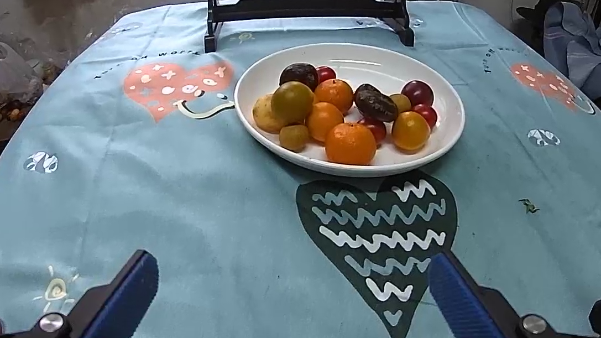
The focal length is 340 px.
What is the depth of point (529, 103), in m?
0.401
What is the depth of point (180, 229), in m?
0.267
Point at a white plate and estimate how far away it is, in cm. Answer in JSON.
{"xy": [358, 65], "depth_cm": 45.6}
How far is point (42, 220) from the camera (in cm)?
26.0
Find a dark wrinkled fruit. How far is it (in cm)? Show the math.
Position in the image: (293, 70)
Endpoints: (282, 71), (317, 78)
Span in pixels = √((317 - 282)² + (78 - 71)²) = 36 px
Physical span ≈ 4.0 cm
Depth = focal length · physical span / span in pixels = 340 · 4.0 / 36 = 37.8 cm
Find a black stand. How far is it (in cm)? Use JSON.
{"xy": [391, 10], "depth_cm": 58.0}
